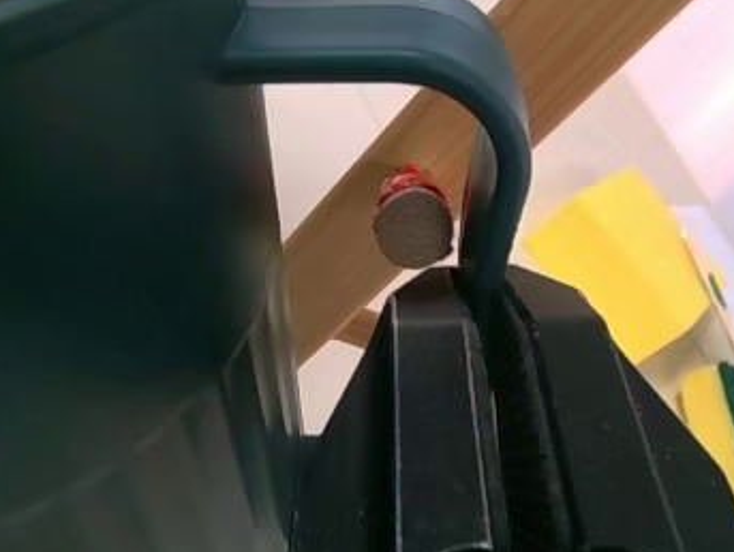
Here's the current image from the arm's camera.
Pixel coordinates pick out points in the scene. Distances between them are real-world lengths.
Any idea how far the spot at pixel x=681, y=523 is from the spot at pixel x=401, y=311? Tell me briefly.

Looks like 1.2 in.

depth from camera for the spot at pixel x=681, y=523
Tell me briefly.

Approximately 2.4 in.

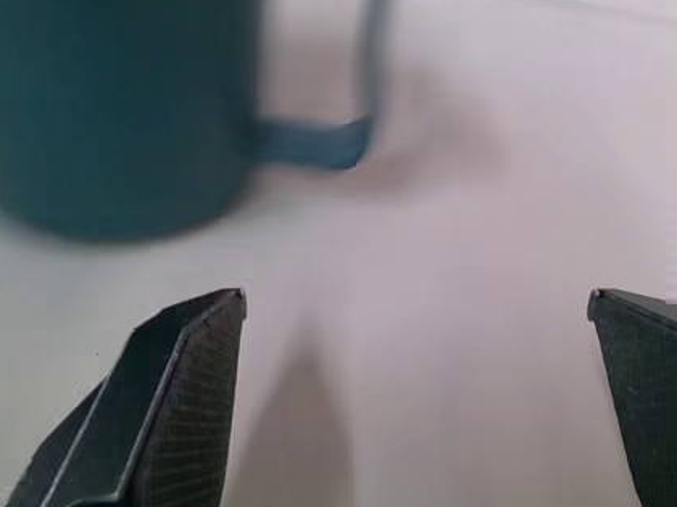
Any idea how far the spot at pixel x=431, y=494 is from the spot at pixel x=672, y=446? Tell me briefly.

Looks like 1.6 in.

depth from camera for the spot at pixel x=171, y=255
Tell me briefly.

Approximately 5.1 in.

